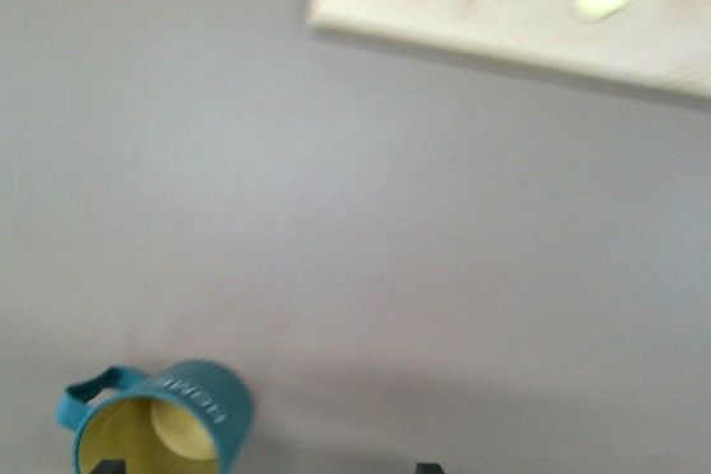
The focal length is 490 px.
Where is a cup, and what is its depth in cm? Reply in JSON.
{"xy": [176, 425], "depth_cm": 33.7}
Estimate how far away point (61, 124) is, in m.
0.35
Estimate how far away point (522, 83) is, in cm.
32.3
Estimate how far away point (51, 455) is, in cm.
36.9
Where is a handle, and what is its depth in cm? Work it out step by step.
Pixel: (118, 378)
Edges: (56, 419), (126, 368)
Span in the image = √((126 − 56)² + (419 − 368)²) = 87 px
Physical span ≈ 5.8 cm
Depth = focal length × physical span / span in the image = 490 × 5.8 / 87 = 32.7 cm
